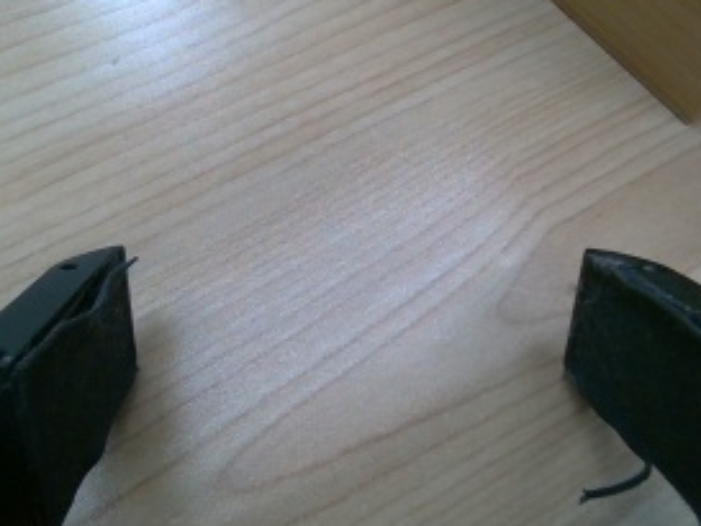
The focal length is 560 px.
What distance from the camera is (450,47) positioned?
14.6 cm

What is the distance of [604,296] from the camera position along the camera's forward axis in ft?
0.280

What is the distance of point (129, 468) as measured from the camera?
93 mm

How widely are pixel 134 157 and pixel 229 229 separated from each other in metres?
0.030

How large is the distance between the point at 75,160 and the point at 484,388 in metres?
0.100

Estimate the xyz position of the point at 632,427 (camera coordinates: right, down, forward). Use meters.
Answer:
(0.039, 0.023, 0.081)

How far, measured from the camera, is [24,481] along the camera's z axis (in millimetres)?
59

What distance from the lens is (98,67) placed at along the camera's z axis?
0.441 feet

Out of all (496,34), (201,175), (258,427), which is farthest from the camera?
(496,34)

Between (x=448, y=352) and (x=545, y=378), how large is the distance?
1.8cm

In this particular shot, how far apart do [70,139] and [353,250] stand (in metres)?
0.071

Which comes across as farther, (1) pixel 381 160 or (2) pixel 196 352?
(1) pixel 381 160

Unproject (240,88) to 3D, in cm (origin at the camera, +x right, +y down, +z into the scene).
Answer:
(-2.7, -4.3, 13.4)

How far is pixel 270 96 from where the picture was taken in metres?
0.134

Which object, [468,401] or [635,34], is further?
[635,34]

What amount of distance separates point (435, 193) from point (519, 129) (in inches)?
1.12

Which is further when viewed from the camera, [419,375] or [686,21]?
[686,21]

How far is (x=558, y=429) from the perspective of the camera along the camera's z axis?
4.06 inches

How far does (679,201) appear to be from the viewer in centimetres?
12.9

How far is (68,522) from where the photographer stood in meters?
0.088

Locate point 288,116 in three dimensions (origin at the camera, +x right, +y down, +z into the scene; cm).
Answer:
(-1.5, -3.5, 13.1)

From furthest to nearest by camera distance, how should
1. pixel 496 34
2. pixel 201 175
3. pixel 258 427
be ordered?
pixel 496 34 → pixel 201 175 → pixel 258 427

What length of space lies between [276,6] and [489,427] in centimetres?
11.8
